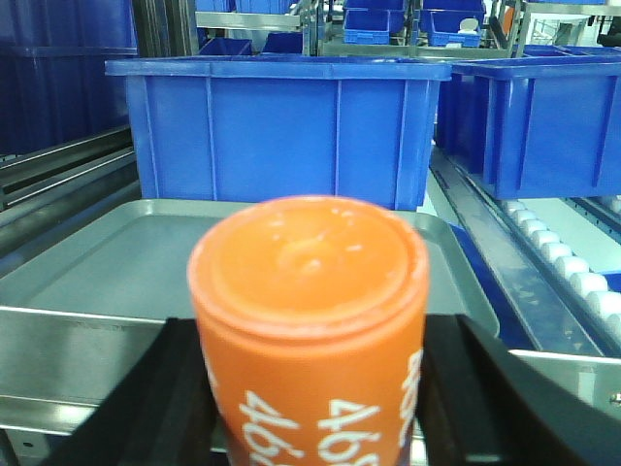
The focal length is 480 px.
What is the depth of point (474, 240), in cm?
44.8
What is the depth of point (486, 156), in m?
0.667
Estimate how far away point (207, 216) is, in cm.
53.6
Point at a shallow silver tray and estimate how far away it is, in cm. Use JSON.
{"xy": [107, 262], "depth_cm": 42.5}
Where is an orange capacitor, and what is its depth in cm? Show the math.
Location: (310, 291)
Endpoints: (198, 330), (424, 330)
Size in pixels = 424 - 198 = 226 px
True size: about 4.0 cm
Distance from the camera = focal length * true size / size in pixels = 480 * 4.0 / 226 = 8.5 cm
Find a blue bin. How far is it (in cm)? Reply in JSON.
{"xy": [282, 125], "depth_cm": 51.4}
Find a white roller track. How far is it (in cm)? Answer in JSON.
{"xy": [572, 272], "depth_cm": 44.7}
